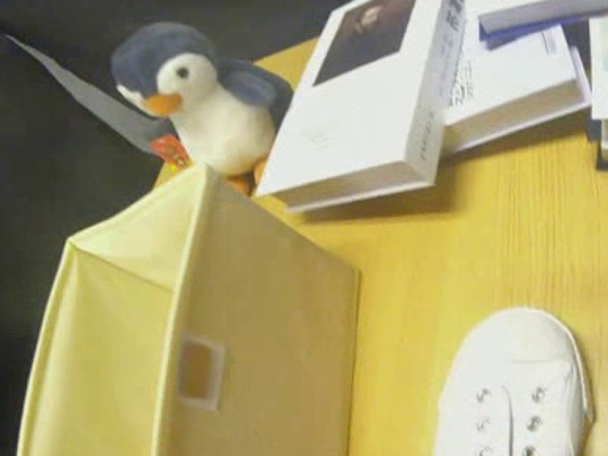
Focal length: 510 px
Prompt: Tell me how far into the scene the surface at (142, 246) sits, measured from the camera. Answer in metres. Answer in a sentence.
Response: From the lens, the surface at (142, 246) is about 0.395m away.

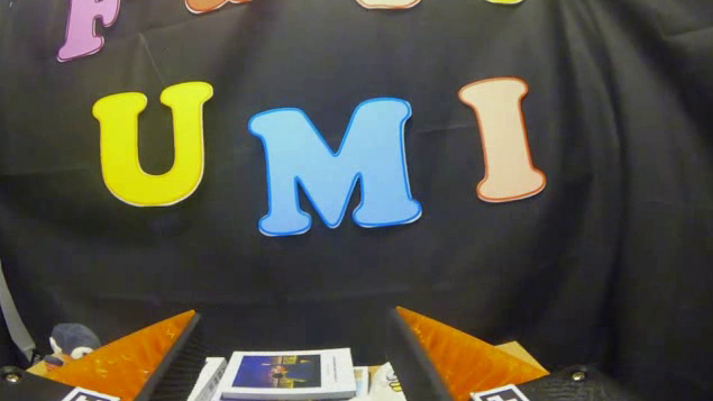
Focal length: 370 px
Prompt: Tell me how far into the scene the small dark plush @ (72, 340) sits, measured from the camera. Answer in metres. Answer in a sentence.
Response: From the lens, the small dark plush @ (72, 340) is about 0.448m away.

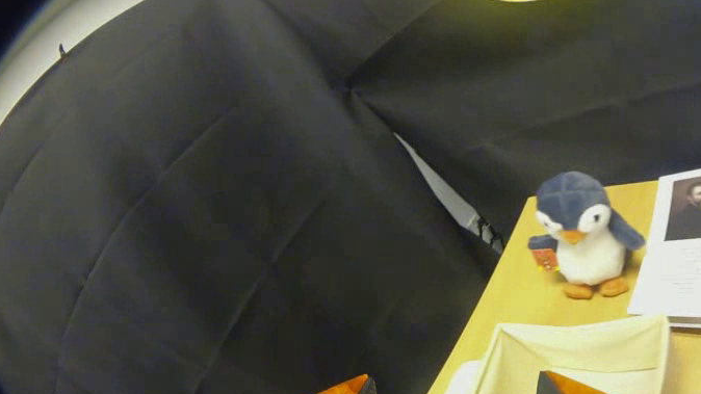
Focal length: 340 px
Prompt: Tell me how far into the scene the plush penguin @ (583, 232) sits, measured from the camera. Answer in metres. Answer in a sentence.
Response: From the lens, the plush penguin @ (583, 232) is about 0.330m away.

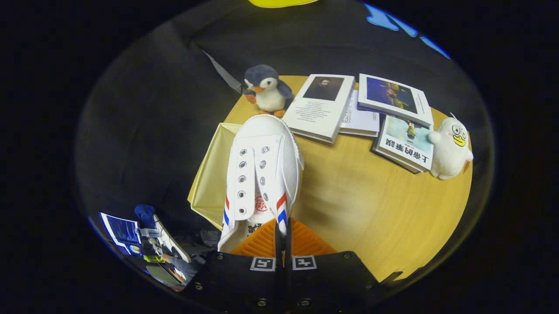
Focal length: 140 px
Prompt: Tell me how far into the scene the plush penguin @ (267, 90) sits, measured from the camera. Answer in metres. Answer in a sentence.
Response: From the lens, the plush penguin @ (267, 90) is about 0.365m away.

